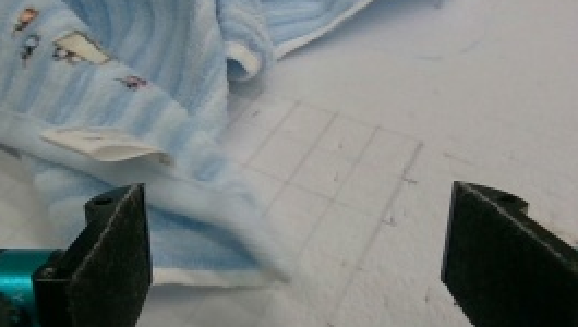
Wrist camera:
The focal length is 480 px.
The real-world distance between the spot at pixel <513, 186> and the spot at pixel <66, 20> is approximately 19.6 centimeters.
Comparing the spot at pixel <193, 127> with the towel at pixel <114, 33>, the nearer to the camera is the spot at pixel <193, 127>.
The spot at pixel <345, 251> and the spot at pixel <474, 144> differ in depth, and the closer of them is the spot at pixel <345, 251>.
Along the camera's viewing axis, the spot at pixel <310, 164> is 19.7 centimeters out.
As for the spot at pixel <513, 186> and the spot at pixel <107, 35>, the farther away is the spot at pixel <107, 35>.
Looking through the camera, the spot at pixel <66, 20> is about 20.2 centimeters away.
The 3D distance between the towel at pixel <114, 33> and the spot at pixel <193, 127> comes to 9.1 centimeters.
